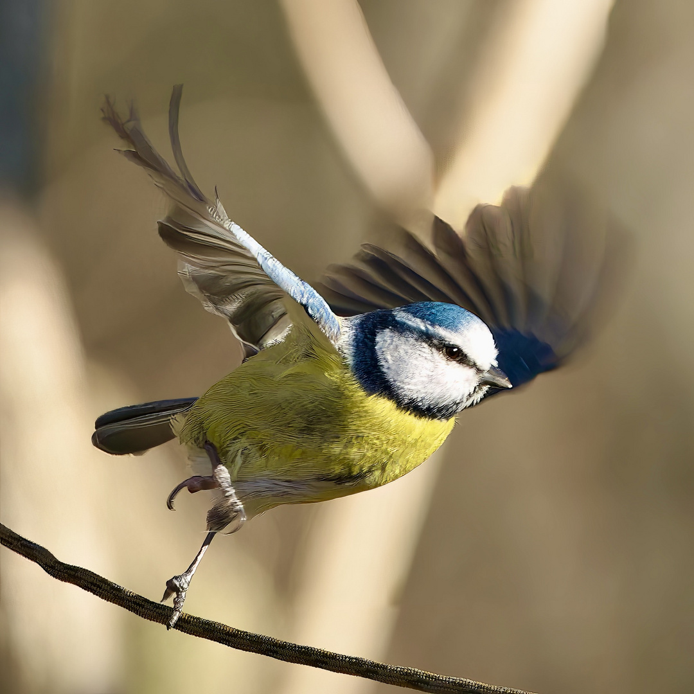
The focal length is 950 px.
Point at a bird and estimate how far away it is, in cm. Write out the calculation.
Pixel: (349, 343)
Endpoints: (96, 422), (612, 263)
Size in the image = sqrt((612 - 96)^2 + (422 - 263)^2) = 540 px
Actual size: about 10.0 cm
Distance = focal length * actual size / size in the image = 950 * 10.0 / 540 = 17.6 cm
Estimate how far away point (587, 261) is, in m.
0.22
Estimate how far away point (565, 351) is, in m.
0.22
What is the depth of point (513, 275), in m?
0.21
